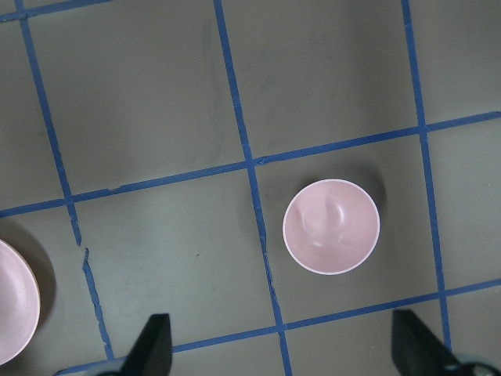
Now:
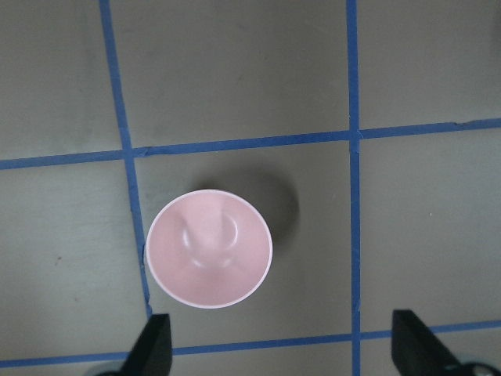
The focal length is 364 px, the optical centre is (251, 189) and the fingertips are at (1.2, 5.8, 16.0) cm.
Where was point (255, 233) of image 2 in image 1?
[360, 211]
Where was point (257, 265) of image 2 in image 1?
[367, 236]
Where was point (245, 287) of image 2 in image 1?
[359, 255]
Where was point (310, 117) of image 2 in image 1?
[387, 119]
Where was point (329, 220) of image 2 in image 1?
[410, 199]
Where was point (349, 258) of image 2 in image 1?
[429, 228]
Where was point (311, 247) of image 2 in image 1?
[399, 222]
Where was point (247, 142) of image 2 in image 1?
[341, 144]
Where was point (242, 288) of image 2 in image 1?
[356, 257]
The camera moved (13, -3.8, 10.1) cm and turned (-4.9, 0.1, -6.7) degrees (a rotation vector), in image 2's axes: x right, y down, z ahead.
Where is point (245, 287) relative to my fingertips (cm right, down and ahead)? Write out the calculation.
Match in image 1: (359, 255)
Lens distortion: small
Without the rotation = (359, 255) rotated by (4.9, -0.1, 6.7) degrees = (350, 235)
Shift in x = 350 − 245 = 105 px
Pixels from centre = 350 − 251 = 99 px
Depth = (focal length × move right − pixels from centre × move ahead) / shift = (364 × 13 − 99 × 10.1) / 105 = (4732 − 999.9) / 105 = 3732.1 / 105 = 35.5 cm
Right of the camera = (x − centre x) × depth / focal length = (245 − 251) × 35.5 / 364 = -0.6 cm
Down from the camera = (y − centre y) × depth / focal length = (287 − 189) × 35.5 / 364 = 9.6 cm
Offset = (right, down, depth) − fingertips = (-0.6, 9.6, 35.5) − (1.2, 5.8, 16.0) = (-1.8, 3.8, 19.5) cm
If I closed now, would that point be between the fingertips? no
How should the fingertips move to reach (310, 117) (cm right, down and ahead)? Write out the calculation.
Match in image 1: (387, 119)
Lens distortion: small
Without the rotation = (387, 119) rotated by (4.9, -0.1, 6.7) degrees = (398, 103)
Shift in x = 398 − 310 = 88 px
Pixels from centre = 398 − 251 = 147 px
Depth = (focal length × move right − pixels from centre × move ahead) / shift = (364 × 13 − 147 × 10.1) / 88 = (4732 − 1484.7) / 88 = 3247.3 / 88 = 36.9 cm
Right of the camera = (x − centre x) × depth / focal length = (310 − 251) × 36.9 / 364 = 6.0 cm
Down from the camera = (y − centre y) × depth / focal length = (117 − 189) × 36.9 / 364 = -7.3 cm
Offset = (right, down, depth) − fingertips = (6.0, -7.3, 36.9) − (1.2, 5.8, 16.0) = (4.8, -13.1, 20.9) cm
If I closed now, would that point be between the fingertips? no
